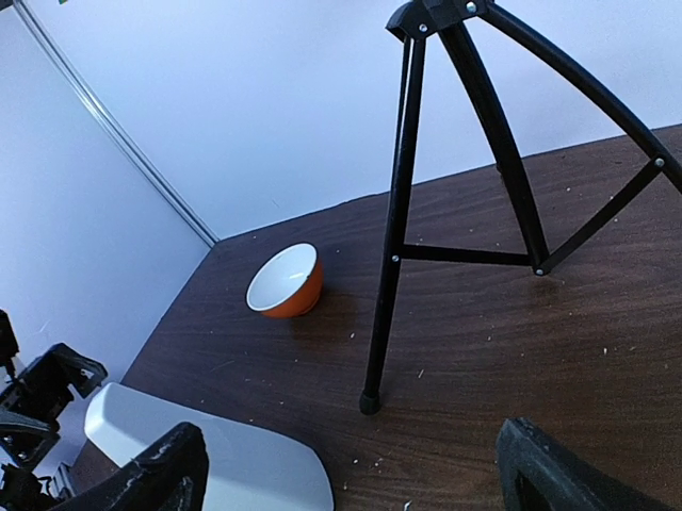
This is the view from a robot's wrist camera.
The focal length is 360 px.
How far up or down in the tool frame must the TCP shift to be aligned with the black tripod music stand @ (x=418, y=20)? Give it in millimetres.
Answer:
You'd move 140 mm up.
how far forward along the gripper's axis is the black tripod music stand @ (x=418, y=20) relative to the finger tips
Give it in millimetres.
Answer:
151 mm ahead.
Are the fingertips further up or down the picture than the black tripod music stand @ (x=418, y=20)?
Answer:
The fingertips are further down in the picture.
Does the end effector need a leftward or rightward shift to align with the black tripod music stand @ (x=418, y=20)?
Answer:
Should be right.
